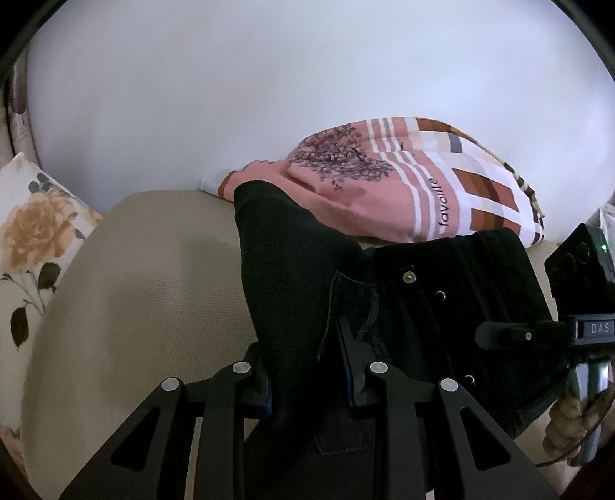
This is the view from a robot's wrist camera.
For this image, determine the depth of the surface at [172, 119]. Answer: Approximately 35 cm
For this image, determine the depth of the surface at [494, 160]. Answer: Approximately 36 cm
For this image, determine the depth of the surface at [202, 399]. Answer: Approximately 7 cm
